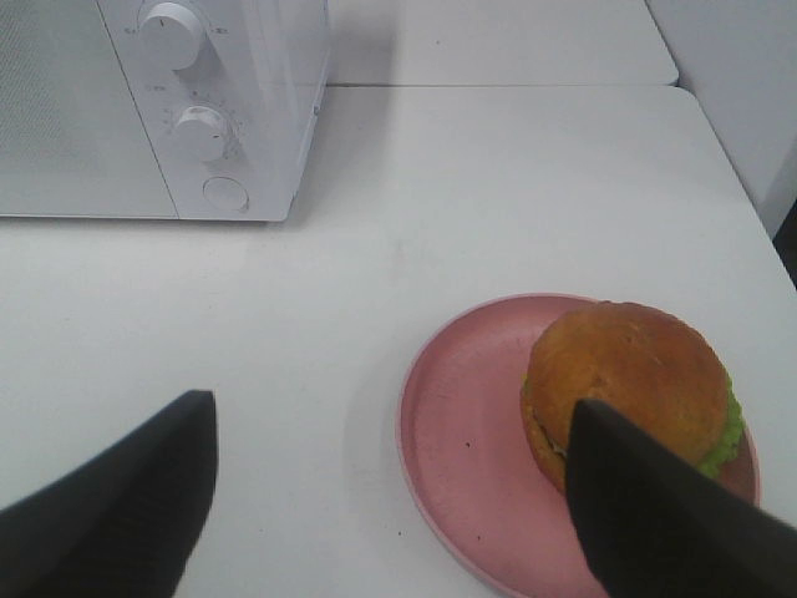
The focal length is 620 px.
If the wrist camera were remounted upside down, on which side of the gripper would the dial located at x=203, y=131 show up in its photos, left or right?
right
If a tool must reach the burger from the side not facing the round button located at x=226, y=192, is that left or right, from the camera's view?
right
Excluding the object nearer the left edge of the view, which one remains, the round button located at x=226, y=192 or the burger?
the burger
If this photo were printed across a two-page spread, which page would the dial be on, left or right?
left
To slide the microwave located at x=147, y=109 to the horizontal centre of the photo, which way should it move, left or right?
right
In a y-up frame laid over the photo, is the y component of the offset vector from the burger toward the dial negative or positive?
positive
